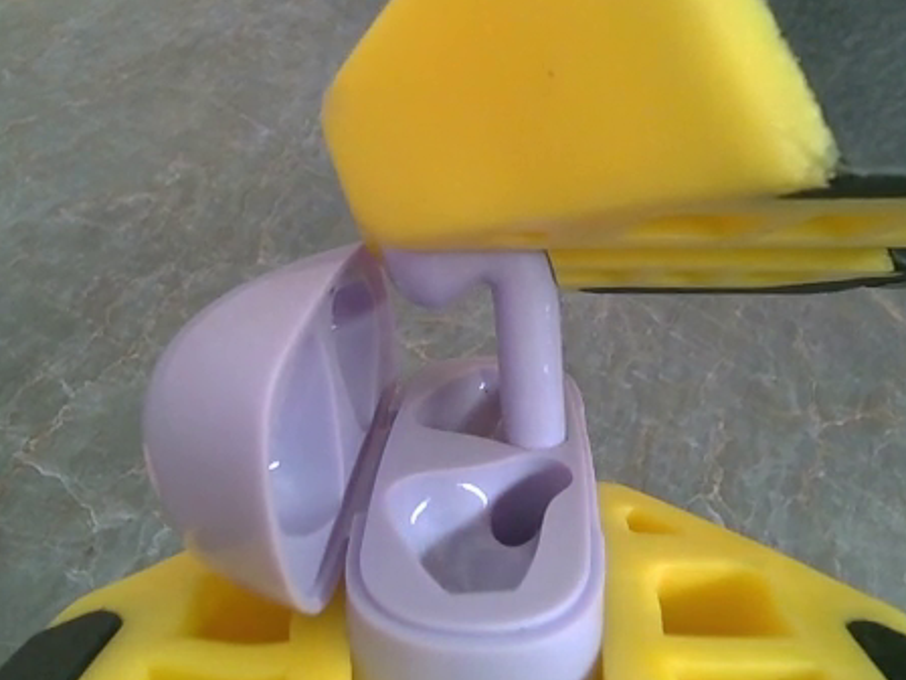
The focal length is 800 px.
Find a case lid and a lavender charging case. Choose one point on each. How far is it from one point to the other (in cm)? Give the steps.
Case lid: at (265, 393), depth ~ 5.9 cm
Lavender charging case: at (306, 466), depth ~ 6.8 cm
Offset across the image ~ 0.8 cm
Depth offset = 6.8 - 5.9 = 0.9 cm
Straight-line distance = sqrt(offset across the image**2 + depth offset**2) = sqrt(0.8**2 + 0.9**2) = 1.2 cm
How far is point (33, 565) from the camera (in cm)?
26.2
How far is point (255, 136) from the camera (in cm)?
48.7
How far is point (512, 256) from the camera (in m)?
0.074
